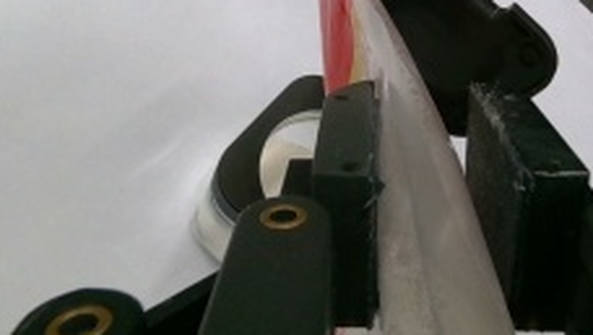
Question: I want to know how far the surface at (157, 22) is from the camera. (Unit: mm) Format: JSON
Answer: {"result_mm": 320}

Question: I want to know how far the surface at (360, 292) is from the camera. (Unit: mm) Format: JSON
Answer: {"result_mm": 83}

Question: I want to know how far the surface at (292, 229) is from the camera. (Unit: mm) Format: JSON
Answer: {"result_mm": 74}

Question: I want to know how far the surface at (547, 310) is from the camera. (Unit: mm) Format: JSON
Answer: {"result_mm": 82}

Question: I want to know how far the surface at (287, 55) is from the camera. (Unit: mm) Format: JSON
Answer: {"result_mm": 337}

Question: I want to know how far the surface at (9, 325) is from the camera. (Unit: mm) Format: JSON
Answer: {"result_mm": 259}

